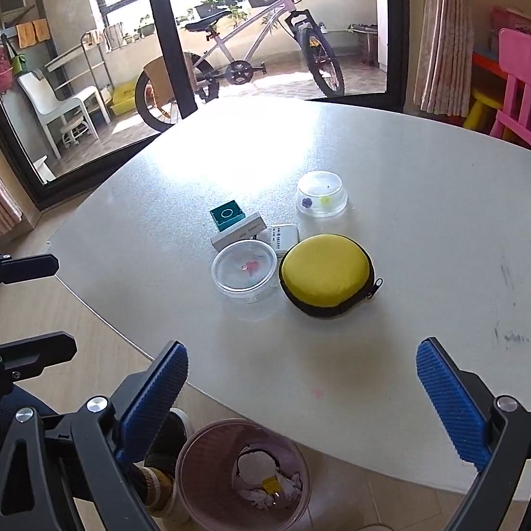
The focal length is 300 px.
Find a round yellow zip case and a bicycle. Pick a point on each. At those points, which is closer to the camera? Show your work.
Round yellow zip case: pixel (325, 273), depth ≈ 23.8 cm
Bicycle: pixel (320, 58), depth ≈ 139.5 cm
Depths: 23.8 < 139.5
Closer: round yellow zip case
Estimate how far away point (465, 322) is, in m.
0.23
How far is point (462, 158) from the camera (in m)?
0.38
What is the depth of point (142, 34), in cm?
189.6
